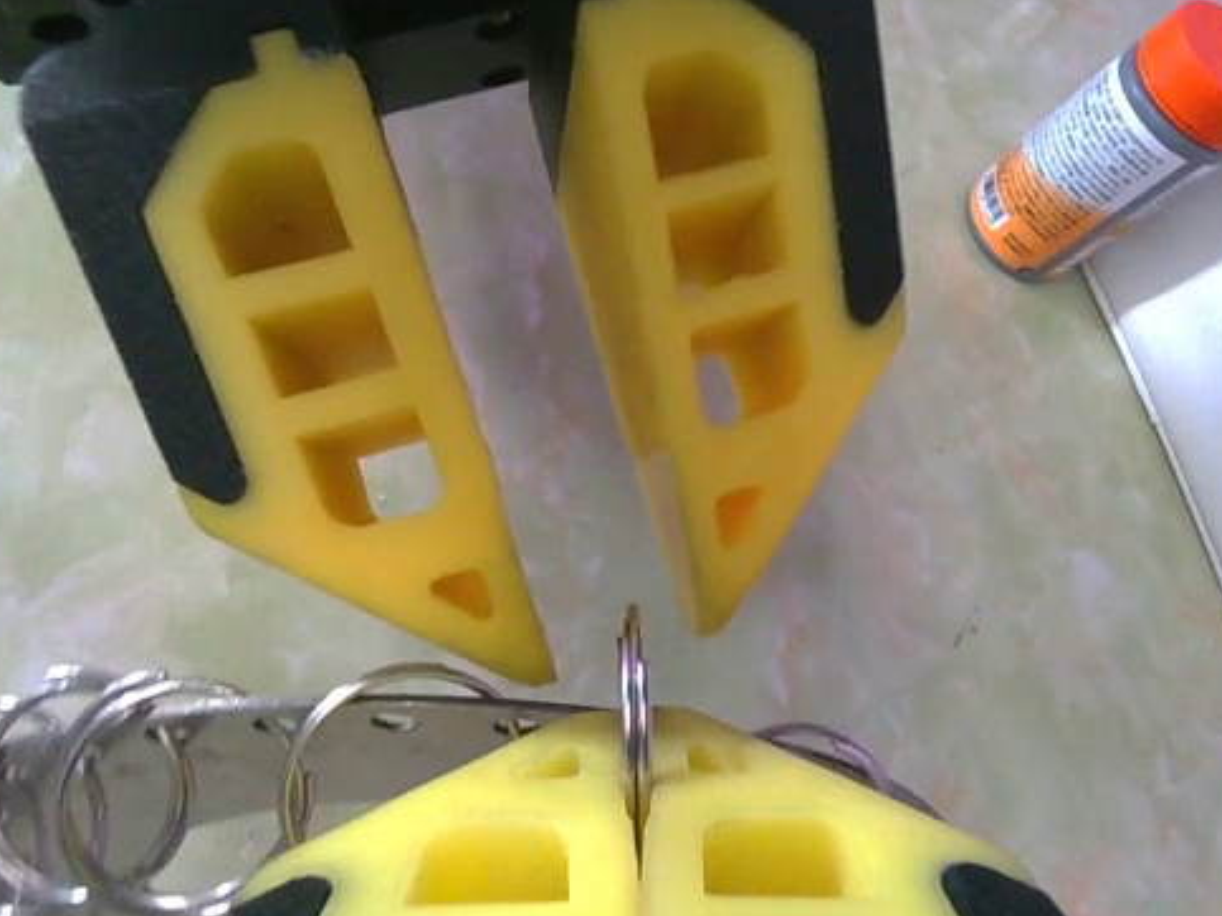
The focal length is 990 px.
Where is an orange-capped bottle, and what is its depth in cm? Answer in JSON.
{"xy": [1203, 84], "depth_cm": 31.6}
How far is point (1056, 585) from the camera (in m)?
0.341
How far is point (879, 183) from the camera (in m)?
0.093
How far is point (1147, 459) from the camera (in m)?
0.387
